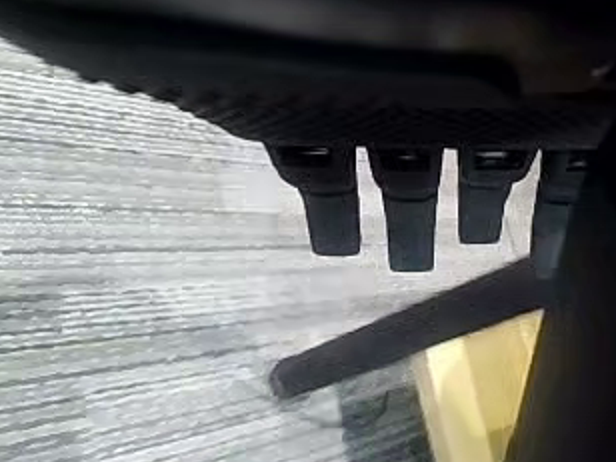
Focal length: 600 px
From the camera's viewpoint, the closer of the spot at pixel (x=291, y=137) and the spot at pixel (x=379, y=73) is the spot at pixel (x=379, y=73).
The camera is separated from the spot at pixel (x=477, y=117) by seven centimetres.
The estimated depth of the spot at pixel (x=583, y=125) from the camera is seven centimetres.
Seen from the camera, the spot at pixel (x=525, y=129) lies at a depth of seven centimetres.
